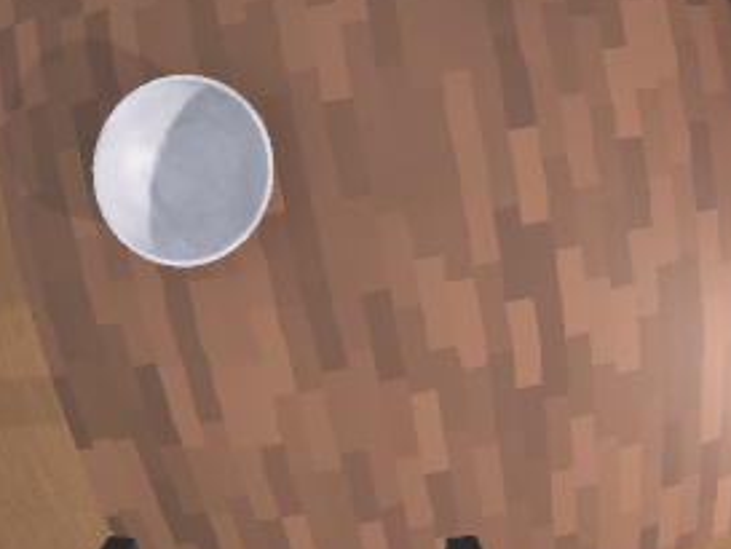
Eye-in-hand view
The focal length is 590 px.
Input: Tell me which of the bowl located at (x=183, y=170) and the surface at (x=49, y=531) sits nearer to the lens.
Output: The bowl located at (x=183, y=170)
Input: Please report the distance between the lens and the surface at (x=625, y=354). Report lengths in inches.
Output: Around 15.8in
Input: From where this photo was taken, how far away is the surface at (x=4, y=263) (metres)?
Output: Around 1.185m
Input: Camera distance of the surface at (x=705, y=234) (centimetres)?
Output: Around 38.3cm
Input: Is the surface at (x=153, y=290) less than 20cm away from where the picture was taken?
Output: No
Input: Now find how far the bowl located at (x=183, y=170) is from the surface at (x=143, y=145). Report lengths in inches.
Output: Around 1.2in
